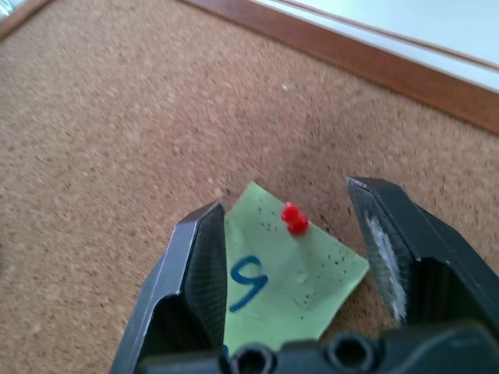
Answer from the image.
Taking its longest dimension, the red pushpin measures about 0.013 metres.
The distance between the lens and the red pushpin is 0.114 metres.
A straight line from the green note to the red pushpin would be 0.020 metres long.
